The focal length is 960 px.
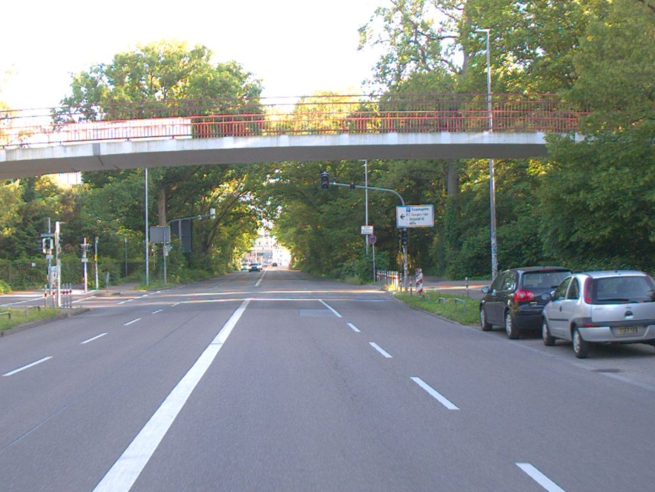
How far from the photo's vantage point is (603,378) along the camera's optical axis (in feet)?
45.1

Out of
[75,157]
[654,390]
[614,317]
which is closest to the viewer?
[654,390]

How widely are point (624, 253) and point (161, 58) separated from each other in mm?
55501

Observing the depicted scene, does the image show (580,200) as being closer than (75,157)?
Yes

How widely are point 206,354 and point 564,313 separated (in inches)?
256

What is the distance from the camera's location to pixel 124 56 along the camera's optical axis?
7529 centimetres

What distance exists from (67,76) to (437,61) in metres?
29.5

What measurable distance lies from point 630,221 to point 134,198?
5080 cm

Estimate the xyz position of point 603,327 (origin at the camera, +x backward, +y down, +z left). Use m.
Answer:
(-16.61, 1.32, -4.72)

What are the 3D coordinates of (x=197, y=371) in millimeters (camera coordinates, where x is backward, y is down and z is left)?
(-13559, 1690, 1839)

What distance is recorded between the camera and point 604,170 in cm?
2934

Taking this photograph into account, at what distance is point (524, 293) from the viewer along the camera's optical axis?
21.0 meters

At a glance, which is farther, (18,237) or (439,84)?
(18,237)

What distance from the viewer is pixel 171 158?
1357 inches

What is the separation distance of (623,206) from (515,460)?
18956 millimetres

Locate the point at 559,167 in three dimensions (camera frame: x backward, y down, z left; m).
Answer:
(-28.48, -2.18, -6.78)

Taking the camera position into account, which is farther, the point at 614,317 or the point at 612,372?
the point at 614,317

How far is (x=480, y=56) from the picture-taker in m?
46.0

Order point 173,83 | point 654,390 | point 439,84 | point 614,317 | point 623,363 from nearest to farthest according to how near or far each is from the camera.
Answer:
point 654,390, point 623,363, point 614,317, point 439,84, point 173,83

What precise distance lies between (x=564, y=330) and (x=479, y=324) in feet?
24.1

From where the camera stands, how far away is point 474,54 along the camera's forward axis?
47.5 m

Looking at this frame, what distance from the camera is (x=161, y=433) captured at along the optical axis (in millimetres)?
8643

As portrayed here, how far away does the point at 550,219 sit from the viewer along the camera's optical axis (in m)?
31.4
